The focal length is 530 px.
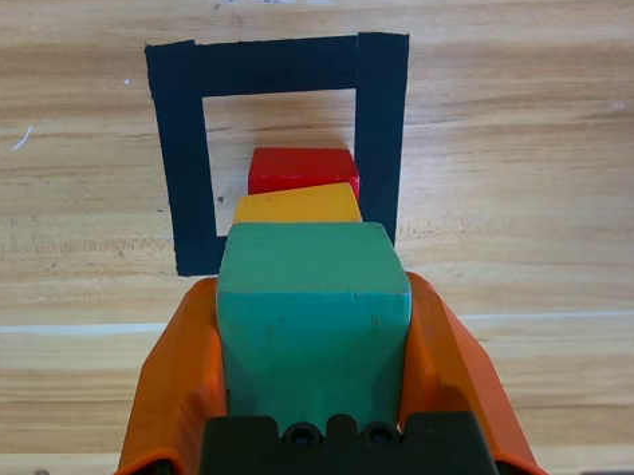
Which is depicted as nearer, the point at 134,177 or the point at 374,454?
the point at 374,454

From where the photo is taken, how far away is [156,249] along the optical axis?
0.795ft

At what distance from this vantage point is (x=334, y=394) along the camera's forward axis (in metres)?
0.119

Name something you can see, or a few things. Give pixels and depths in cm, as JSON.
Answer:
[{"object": "yellow cube", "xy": [299, 204], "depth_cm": 16.9}, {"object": "red cube", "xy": [304, 167], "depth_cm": 19.9}, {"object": "green cube", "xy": [311, 321], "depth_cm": 11.3}]

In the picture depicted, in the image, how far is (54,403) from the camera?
0.913ft

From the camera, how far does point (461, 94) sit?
8.68 inches

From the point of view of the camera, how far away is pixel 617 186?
24.1 cm

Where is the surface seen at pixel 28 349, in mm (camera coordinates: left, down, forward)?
(152, 59, 263)

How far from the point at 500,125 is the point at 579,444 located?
19.9 cm

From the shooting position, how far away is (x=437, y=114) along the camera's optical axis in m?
0.223

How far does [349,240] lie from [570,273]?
17.0 cm

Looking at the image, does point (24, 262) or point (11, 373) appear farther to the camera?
point (11, 373)

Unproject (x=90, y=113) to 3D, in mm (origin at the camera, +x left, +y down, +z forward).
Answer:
(94, -52, 215)

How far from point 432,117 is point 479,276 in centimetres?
8.1

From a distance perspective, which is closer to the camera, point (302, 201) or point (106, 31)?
point (302, 201)

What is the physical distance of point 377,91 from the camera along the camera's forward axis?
0.715 ft

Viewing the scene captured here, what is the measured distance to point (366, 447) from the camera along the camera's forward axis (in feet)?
0.245

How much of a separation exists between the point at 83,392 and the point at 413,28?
243mm
